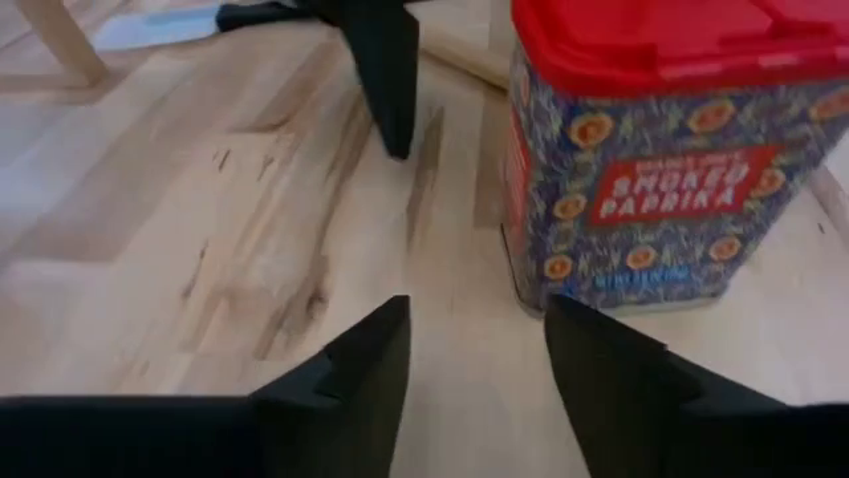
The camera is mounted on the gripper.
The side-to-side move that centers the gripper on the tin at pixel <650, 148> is 35 mm right.
